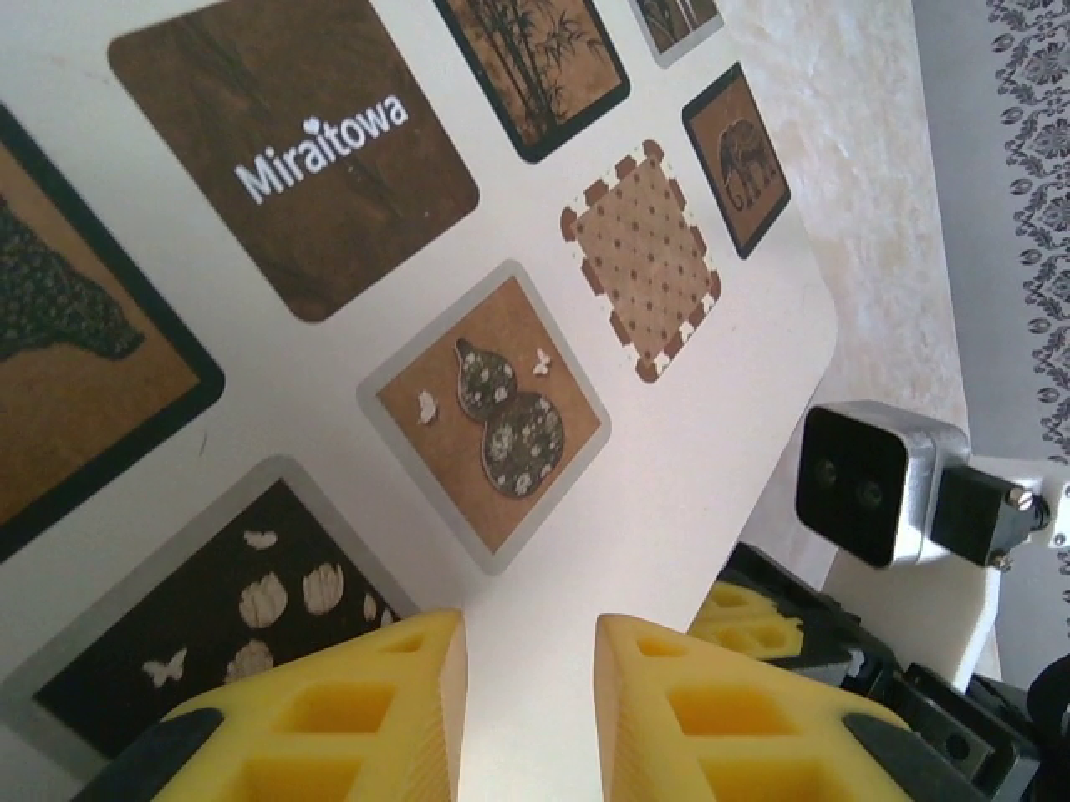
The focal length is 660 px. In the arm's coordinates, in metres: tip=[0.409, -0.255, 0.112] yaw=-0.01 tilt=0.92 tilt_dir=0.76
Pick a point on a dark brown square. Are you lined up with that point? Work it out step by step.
Dark brown square: at (291, 107)
Spot straight below the gripper: (482, 634)
Error right in the image ~ -0.035 m
Error up in the image ~ 0.072 m
Image right, in the arm's axes = (cos(yaw), sin(yaw)) = (cos(-0.01), sin(-0.01)) = (1.000, -0.010)
Image up, in the arm's axes = (-sin(yaw), cos(yaw)) = (0.010, 1.000)
Move = error right * image right + error up * image up = -0.035 * (1.000, -0.010) + 0.072 * (0.010, 1.000) = (-0.034, 0.072) m
Goal = tip + move = (0.409, -0.255) + (-0.034, 0.072) = (0.375, -0.183) m
Length of the move = sqrt((-0.034)**2 + 0.072**2) = 0.080 m
Lined up (within 0.02 m)? 0.080 >= 0.02, so no
